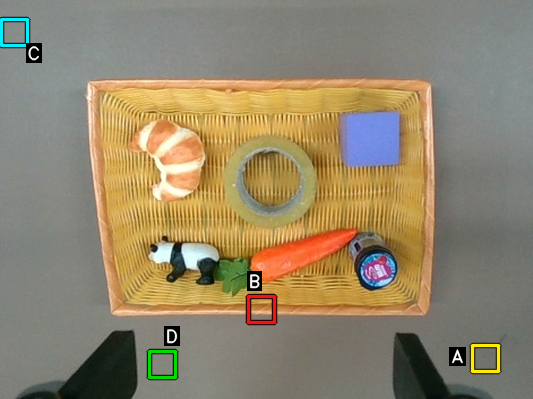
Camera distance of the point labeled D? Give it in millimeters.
That's 633 millimeters.
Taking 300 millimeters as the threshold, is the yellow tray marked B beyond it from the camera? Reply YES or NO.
YES
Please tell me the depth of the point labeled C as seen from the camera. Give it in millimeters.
563 millimeters.
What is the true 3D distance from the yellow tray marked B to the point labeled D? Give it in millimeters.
Roughly 196 millimeters.
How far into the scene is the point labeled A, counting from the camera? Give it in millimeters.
Its depth is about 606 millimeters.
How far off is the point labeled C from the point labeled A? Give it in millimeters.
Around 768 millimeters.
